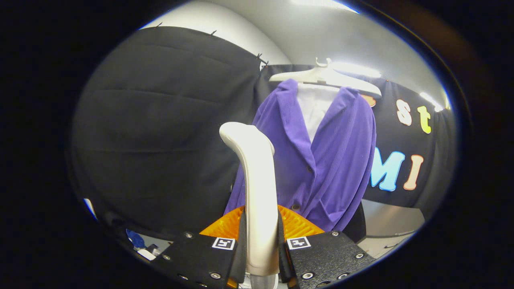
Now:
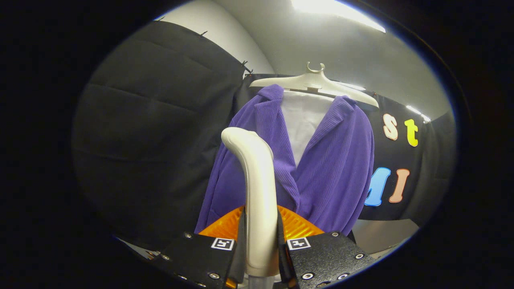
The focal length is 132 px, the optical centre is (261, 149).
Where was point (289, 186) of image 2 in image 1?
[305, 158]
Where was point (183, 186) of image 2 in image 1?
[213, 171]
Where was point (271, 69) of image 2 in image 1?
[286, 59]
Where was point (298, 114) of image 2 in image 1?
[311, 103]
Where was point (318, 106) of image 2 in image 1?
[326, 96]
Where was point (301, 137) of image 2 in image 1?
[313, 121]
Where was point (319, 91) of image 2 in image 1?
[327, 83]
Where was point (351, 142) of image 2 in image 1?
[354, 124]
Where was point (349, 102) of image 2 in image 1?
[351, 92]
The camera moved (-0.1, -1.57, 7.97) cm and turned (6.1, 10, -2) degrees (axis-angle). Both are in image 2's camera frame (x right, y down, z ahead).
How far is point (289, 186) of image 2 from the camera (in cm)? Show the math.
Match in image 1: (305, 158)
Lens distortion: too large to triangulate
Estimated depth ≈ 20.7 cm
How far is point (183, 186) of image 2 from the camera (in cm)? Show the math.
Match in image 1: (213, 171)
Lens distortion: too large to triangulate
Estimated depth ≈ 68.3 cm
